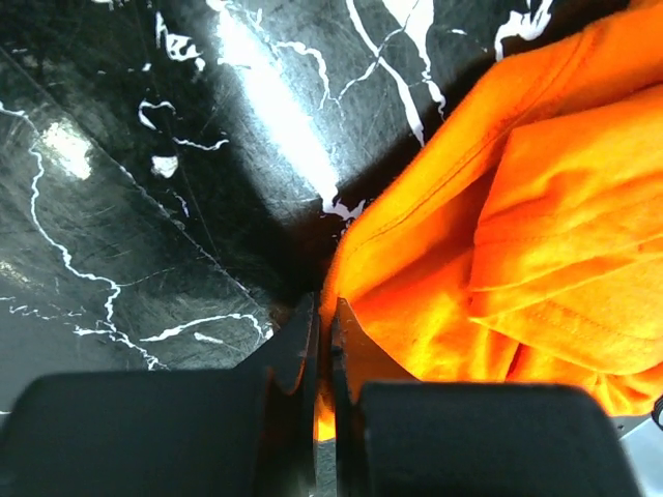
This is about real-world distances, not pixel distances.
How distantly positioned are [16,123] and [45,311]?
55mm

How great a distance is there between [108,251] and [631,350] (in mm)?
199

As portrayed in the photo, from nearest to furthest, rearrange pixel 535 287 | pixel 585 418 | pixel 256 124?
pixel 585 418 → pixel 256 124 → pixel 535 287

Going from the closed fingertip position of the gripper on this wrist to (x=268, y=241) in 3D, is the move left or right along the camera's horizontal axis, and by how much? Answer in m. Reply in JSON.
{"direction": "left", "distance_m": 0.019}

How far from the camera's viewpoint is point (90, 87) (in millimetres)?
94

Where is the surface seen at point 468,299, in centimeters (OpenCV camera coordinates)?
(4.9, 1.7, 14.5)

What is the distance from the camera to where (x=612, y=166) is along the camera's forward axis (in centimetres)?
12.0

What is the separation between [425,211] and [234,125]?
67 millimetres

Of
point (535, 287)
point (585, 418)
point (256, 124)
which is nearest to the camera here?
point (585, 418)

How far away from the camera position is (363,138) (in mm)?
125

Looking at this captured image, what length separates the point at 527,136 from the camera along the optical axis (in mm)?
119

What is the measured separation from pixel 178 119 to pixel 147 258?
4.3 centimetres

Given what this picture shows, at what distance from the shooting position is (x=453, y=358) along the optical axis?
0.514 ft

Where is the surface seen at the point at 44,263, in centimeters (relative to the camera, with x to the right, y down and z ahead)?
(-8.0, 0.3, 11.0)

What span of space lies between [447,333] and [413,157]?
0.218ft

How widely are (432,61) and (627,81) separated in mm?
58

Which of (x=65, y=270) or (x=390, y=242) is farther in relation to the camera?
(x=390, y=242)

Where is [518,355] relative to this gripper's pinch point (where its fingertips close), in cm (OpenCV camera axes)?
(7.8, 2.3, 1.5)

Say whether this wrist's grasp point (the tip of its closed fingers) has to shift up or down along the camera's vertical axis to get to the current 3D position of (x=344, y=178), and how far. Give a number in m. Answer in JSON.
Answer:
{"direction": "up", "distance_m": 0.043}

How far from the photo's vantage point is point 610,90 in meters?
0.120

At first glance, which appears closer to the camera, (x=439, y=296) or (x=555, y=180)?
(x=555, y=180)

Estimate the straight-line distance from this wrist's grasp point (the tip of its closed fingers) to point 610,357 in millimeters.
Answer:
120

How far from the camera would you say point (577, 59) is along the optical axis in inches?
4.64

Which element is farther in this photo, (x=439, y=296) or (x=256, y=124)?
(x=439, y=296)

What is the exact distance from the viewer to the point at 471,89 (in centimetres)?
12.4

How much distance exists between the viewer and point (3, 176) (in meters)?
0.097

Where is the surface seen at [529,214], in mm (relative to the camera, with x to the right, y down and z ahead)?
(61, -12, 124)
